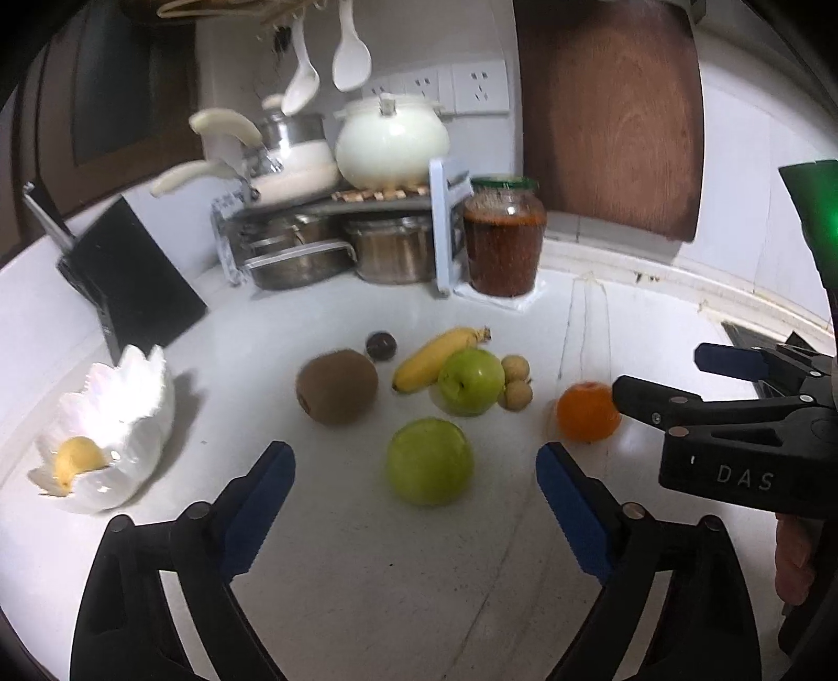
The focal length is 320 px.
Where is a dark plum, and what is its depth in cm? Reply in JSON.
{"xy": [381, 346], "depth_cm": 29.0}
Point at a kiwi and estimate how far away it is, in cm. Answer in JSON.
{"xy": [337, 386], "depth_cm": 21.6}
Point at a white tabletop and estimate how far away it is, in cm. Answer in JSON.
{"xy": [367, 577], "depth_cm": 14.4}
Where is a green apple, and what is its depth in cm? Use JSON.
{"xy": [430, 461], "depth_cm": 16.4}
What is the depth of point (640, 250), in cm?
38.6
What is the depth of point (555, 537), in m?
0.152
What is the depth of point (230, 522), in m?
0.063
